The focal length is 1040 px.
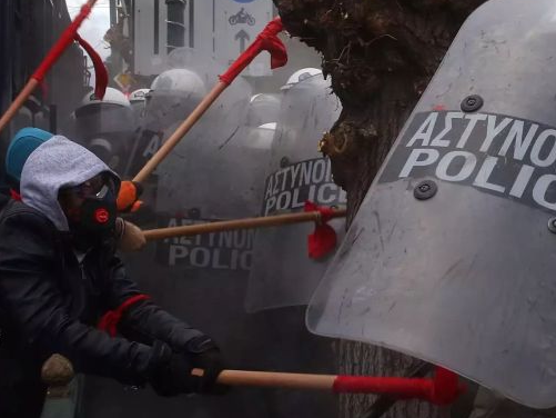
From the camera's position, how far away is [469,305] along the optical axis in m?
2.17

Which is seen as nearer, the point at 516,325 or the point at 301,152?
the point at 516,325

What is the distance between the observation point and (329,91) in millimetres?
4535

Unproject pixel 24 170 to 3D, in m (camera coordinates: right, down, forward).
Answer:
(-0.71, -0.11, 2.91)

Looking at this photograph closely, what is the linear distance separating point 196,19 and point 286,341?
401 inches

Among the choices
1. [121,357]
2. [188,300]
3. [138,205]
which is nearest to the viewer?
[121,357]

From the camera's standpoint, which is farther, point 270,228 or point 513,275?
point 270,228

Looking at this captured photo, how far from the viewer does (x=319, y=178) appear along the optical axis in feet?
14.5

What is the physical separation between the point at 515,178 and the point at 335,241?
184 cm

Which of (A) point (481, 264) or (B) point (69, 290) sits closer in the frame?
(A) point (481, 264)

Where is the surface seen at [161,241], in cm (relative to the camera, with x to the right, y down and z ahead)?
(-58, 16, 518)

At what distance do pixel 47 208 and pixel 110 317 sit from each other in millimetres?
442

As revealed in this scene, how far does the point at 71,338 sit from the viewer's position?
8.87ft

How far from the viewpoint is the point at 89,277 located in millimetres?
3024

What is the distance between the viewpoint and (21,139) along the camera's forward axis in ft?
11.8

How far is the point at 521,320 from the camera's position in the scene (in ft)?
7.05

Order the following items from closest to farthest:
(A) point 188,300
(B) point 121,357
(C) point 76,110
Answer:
1. (B) point 121,357
2. (A) point 188,300
3. (C) point 76,110

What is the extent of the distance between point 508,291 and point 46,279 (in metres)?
1.25

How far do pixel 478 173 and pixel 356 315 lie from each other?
41cm

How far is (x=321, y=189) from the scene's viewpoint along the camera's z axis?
14.4ft

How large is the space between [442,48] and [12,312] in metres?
1.52

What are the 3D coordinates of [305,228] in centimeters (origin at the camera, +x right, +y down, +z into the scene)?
(11, 8, 428)

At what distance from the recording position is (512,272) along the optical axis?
2.18 meters
